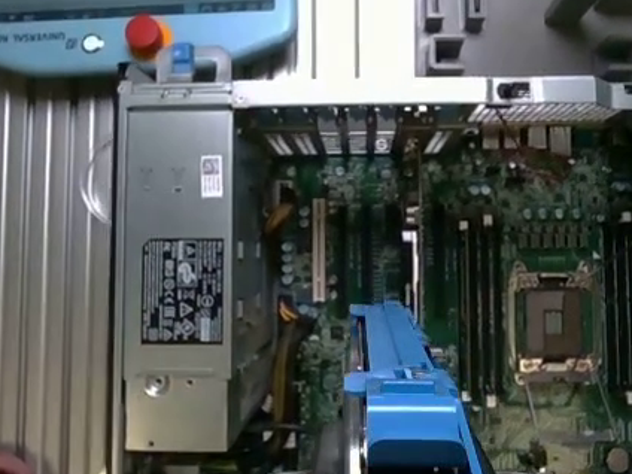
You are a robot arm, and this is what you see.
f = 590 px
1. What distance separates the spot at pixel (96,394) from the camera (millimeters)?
About 544 mm.
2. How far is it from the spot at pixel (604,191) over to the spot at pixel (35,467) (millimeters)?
About 562 mm.
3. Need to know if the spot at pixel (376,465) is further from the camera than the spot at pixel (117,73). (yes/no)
No.
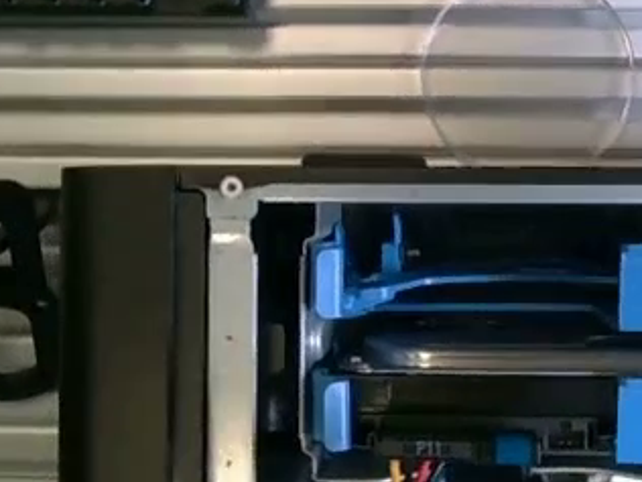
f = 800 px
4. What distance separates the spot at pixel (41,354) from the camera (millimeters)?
About 363 mm.
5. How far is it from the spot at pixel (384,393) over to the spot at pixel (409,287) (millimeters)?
About 30 mm.
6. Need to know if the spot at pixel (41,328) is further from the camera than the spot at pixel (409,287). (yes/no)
Yes.
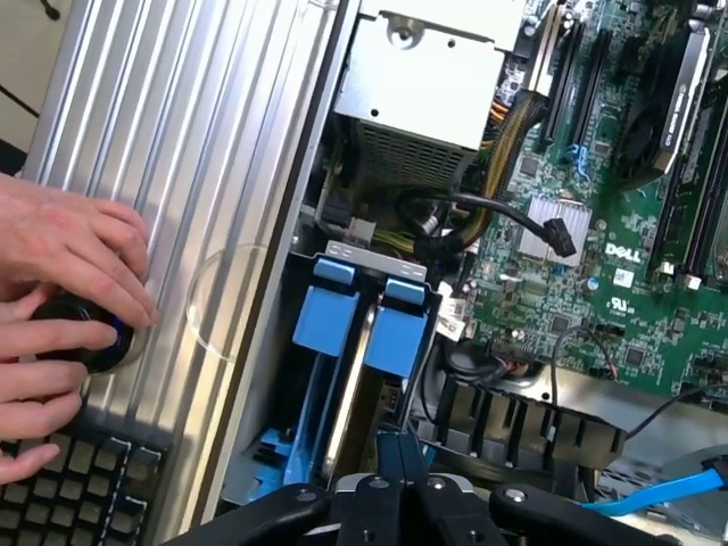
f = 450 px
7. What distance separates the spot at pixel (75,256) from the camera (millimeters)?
About 295 mm.
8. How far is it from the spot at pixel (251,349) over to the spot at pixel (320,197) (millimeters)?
About 77 mm.
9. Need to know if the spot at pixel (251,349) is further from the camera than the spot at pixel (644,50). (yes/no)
No.
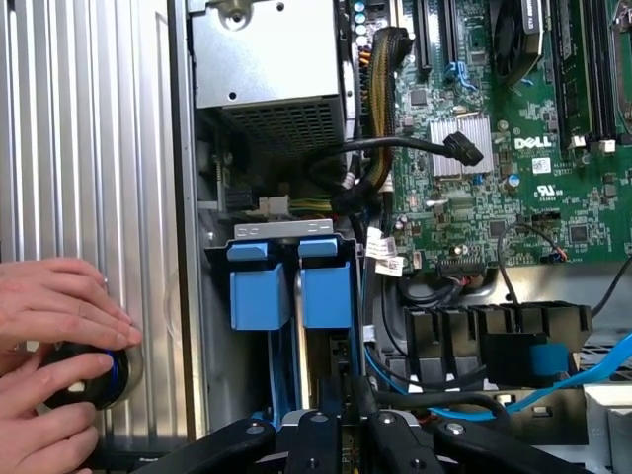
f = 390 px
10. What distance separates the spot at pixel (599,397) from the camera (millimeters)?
About 213 mm.
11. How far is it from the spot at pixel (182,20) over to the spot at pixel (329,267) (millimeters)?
About 127 mm.
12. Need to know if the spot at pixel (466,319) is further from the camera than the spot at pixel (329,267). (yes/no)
Yes.
